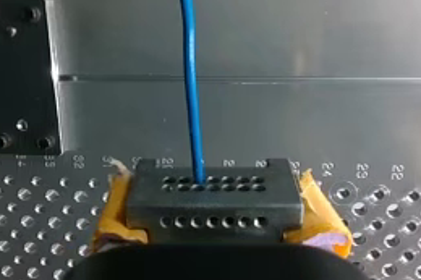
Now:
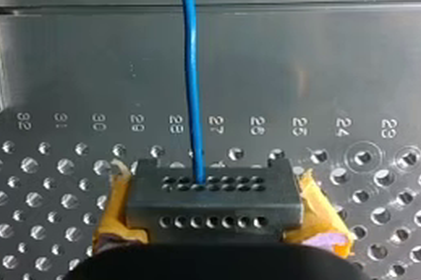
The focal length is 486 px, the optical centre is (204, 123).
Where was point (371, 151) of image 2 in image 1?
[349, 188]
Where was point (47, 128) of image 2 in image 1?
[96, 167]
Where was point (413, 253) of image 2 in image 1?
[384, 269]
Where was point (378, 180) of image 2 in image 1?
[355, 211]
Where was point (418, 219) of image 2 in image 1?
[387, 242]
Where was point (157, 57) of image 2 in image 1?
[185, 114]
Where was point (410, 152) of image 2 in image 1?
[379, 190]
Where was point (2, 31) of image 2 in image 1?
[65, 93]
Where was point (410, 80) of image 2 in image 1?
[378, 134]
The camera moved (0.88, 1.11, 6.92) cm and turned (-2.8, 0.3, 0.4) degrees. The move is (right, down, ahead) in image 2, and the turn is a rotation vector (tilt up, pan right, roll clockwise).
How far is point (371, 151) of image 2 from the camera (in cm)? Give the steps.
In image 1: (349, 188)
Lens distortion: small
Corrected for the turn = (349, 188) rotated by (2.8, -0.3, -0.4) degrees = (346, 163)
Shift in x = 346 − 371 = -25 px
Pixels from centre = 346 − 204 = 142 px
Depth = (focal length × move right − pixels from centre × move ahead) ÷ shift = (486 × 0.88 − 142 × 6.92) ÷ (-25) = (427.68 − 982.64) ÷ (-25) = -554.96 ÷ (-25) = 22.2 cm
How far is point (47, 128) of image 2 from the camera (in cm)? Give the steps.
In image 1: (96, 167)
Lens distortion: small
Corrected for the turn = (96, 167) rotated by (2.8, -0.3, -0.4) degrees = (94, 144)
Shift in x = 94 − 47 = 47 px
Pixels from centre = 94 − 204 = -110 px
Depth = (focal length × move right − pixels from centre × move ahead) ÷ shift = (486 × 0.88 − (-110) × 6.92) ÷ 47 = (427.68 − (-761.2)) ÷ 47 = 1188.88 ÷ 47 = 25.3 cm
